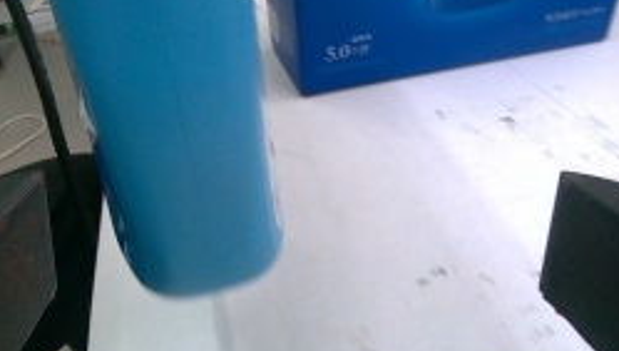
Operator: please estimate depth for point 570,43
Robot: ~43.5 centimeters
Operator: Need the closer of point 602,85 and point 311,205 to the camera.
Robot: point 311,205
Operator: Work out which of point 413,304 and point 279,128 is closer to the camera.
Robot: point 413,304
